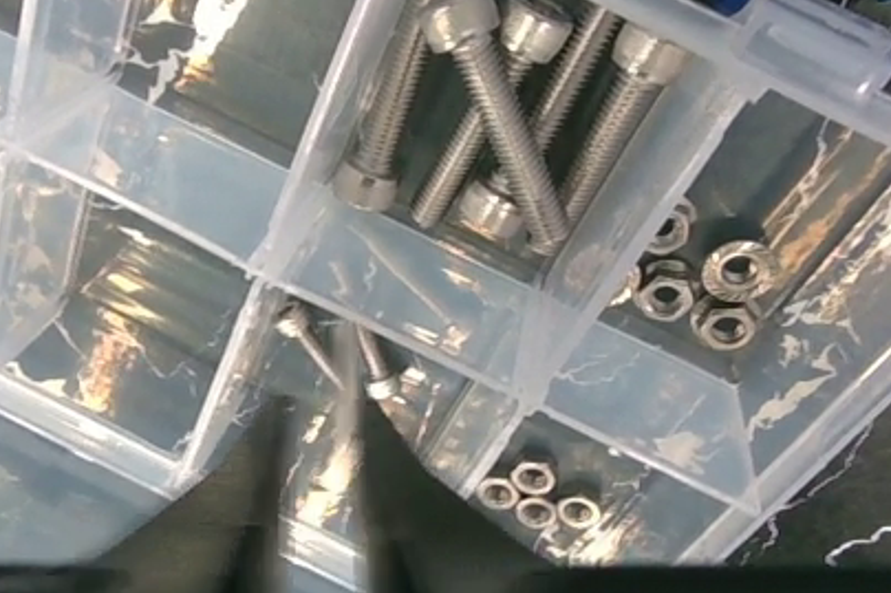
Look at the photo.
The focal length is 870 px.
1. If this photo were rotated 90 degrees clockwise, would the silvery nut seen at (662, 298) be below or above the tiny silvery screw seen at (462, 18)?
below
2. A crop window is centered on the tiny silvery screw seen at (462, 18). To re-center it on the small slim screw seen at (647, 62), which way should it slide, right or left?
right
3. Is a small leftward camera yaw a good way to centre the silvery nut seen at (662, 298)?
no
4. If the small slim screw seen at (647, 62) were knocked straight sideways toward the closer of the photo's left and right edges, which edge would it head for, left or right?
right
